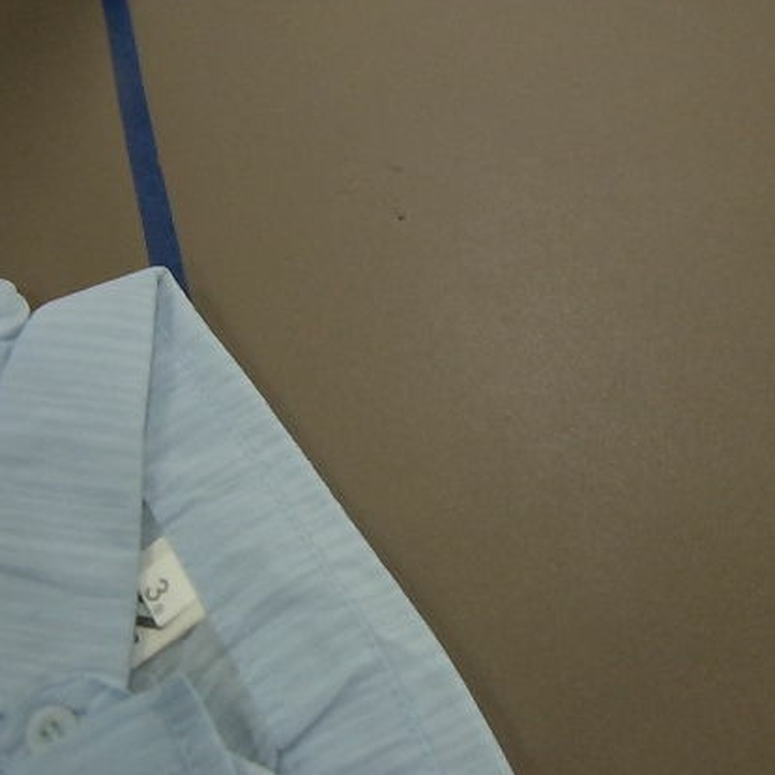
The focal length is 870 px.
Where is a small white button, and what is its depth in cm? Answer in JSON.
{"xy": [51, 723], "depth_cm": 19.8}
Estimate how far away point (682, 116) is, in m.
0.279
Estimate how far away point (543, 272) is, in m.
0.253
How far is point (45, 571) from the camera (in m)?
0.217
